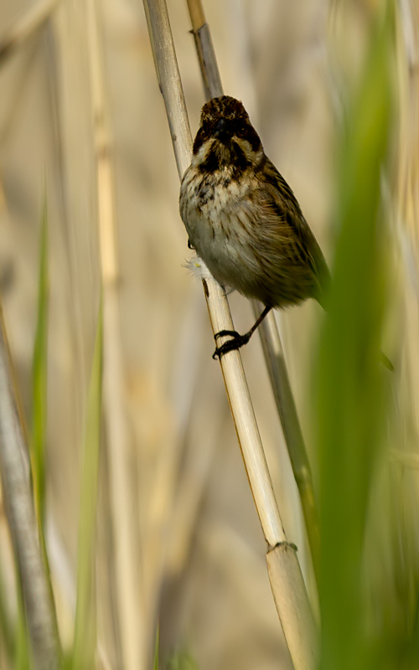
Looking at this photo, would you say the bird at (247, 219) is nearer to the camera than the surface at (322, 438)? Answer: nope
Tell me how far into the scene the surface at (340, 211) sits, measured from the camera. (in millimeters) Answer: Maybe 171 mm.
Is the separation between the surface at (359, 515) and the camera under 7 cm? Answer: nope
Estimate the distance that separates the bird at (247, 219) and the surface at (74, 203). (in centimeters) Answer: Approximately 6.7 cm.
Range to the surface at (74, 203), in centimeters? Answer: About 40.7 cm from the camera.
